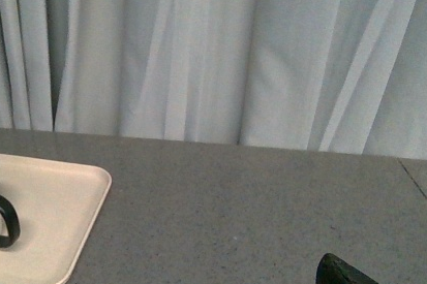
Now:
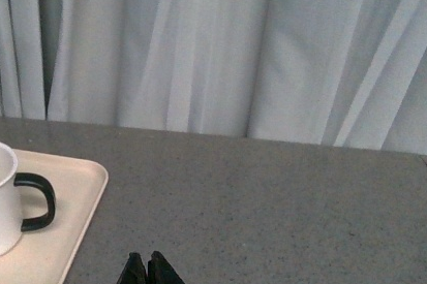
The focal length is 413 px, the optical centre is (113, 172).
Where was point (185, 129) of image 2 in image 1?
[182, 138]
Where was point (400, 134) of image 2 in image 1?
[379, 139]
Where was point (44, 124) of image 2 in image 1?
[52, 135]
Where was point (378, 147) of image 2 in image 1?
[360, 151]
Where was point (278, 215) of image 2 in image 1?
[266, 212]
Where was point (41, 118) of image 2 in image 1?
[49, 129]
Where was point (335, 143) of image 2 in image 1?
[320, 148]
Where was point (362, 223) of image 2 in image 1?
[342, 218]
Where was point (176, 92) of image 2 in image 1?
[172, 104]
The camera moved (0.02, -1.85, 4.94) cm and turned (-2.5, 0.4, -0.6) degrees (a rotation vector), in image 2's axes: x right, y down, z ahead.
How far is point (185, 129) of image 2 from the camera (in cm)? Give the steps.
Match in image 1: (182, 138)
Lens distortion: small
Without the rotation = (182, 138) rotated by (2.5, -0.4, 0.6) degrees = (180, 121)
Disparity in y = 121 - 129 = -8 px, too small to triangulate
Depth by eye: about 61.1 cm
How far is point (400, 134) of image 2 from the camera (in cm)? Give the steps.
Match in image 1: (379, 139)
Lens distortion: too large to triangulate
Depth by eye: about 54.6 cm
